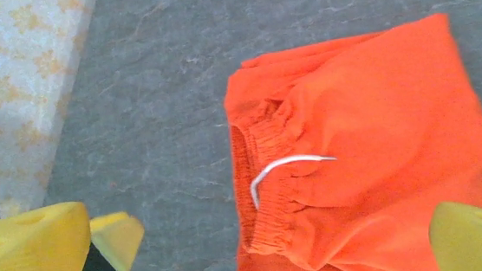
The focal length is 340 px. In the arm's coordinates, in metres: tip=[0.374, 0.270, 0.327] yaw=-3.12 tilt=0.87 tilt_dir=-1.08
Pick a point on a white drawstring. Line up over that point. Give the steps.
White drawstring: pixel (293, 158)
Where the gripper would land: (392, 202)
Offset right in the picture ≈ -0.094 m
Offset up in the picture ≈ 0.043 m
Picture right, in the arm's axes = (cos(yaw), sin(yaw)) = (cos(-3.12), sin(-3.12)) = (-1.000, -0.022)
Picture up, in the arm's axes = (-sin(yaw), cos(yaw)) = (0.022, -1.000)
Move = offset right × picture right + offset up × picture up = -0.094 × (-1.000, -0.022) + 0.043 × (0.022, -1.000) = (0.095, -0.041) m
Target = tip + move = (0.374, 0.270) + (0.095, -0.041) = (0.469, 0.229) m
Length of the move = √(0.095² + (-0.041)²) = 0.103 m
Lined up already (within 0.02 m)? 0.103 ≥ 0.02, so no
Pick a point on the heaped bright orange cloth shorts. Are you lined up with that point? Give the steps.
Heaped bright orange cloth shorts: pixel (383, 102)
Where the gripper would land: (392, 202)
Offset right in the picture ≈ 0.001 m
Offset up in the picture ≈ 0.096 m
Picture right, in the arm's axes = (cos(yaw), sin(yaw)) = (cos(-3.12), sin(-3.12)) = (-1.000, -0.022)
Picture up, in the arm's axes = (-sin(yaw), cos(yaw)) = (0.022, -1.000)
Move = offset right × picture right + offset up × picture up = 0.001 × (-1.000, -0.022) + 0.096 × (0.022, -1.000) = (0.001, -0.096) m
Target = tip + move = (0.374, 0.270) + (0.001, -0.096) = (0.375, 0.174) m
Length of the move = √(0.001² + (-0.096)²) = 0.096 m
Lined up (within 0.02 m)? 0.096 ≥ 0.02, so no
